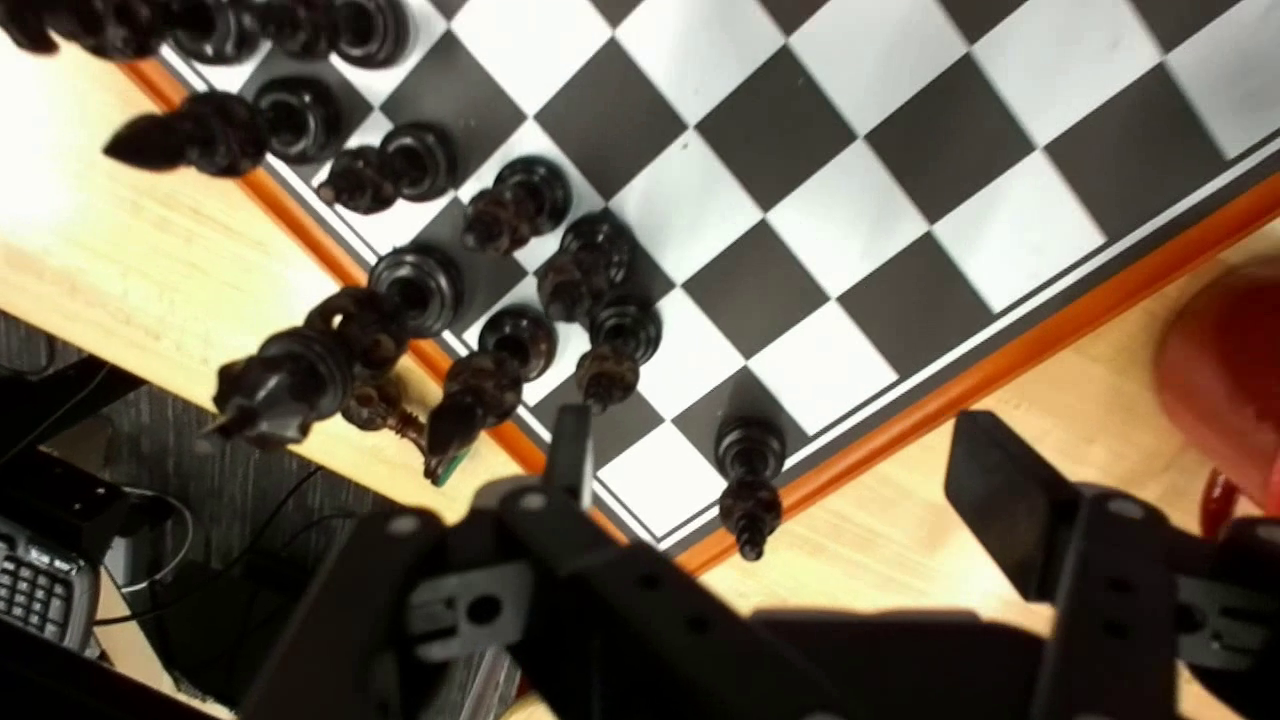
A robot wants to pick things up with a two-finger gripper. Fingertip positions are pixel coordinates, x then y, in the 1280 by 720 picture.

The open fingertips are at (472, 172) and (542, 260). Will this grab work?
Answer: Yes

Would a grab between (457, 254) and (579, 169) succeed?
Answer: Yes

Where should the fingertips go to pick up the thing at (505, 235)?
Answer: [[507, 157], [514, 268]]

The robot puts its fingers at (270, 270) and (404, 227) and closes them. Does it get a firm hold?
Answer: No

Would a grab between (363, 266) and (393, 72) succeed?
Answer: No

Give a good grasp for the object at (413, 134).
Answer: [[286, 152], [469, 196]]

